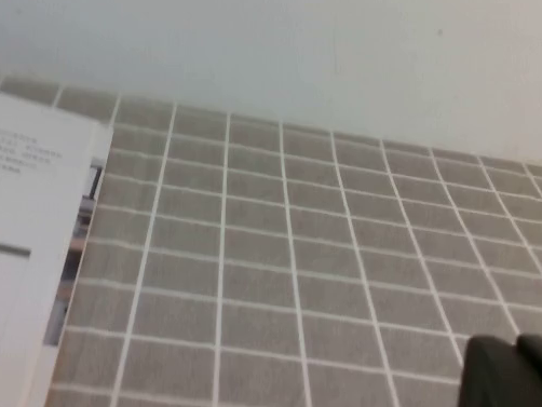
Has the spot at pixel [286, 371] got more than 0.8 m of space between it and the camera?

Nope

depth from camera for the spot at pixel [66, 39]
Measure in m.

Approximately 0.528 m

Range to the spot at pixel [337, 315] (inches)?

Approximately 15.8 in

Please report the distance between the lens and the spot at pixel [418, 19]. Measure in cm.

Approximately 54.7 cm

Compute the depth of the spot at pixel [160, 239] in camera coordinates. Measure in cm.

Approximately 41.9 cm

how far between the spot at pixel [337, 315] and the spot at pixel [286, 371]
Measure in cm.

Approximately 6.1 cm

